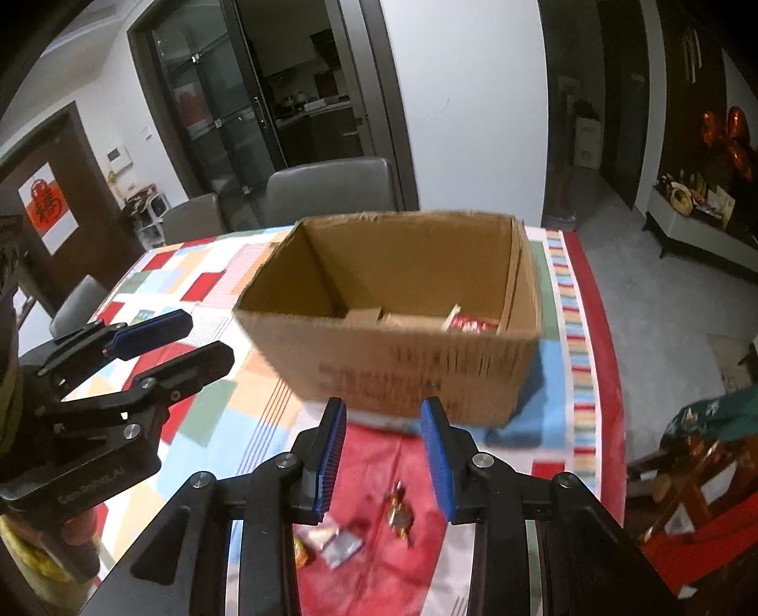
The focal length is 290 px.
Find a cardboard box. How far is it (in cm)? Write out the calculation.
Location: (422, 264)
Edge pixels: (383, 413), (393, 213)
Size in the image = √((393 - 383)² + (413 - 213)²) = 200 px
Real size ≈ 20.0 cm
Distance = focal length × real size / size in the image = 290 × 20.0 / 200 = 29.0 cm
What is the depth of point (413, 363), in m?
0.201
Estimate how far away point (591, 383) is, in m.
0.270
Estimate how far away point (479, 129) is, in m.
0.953
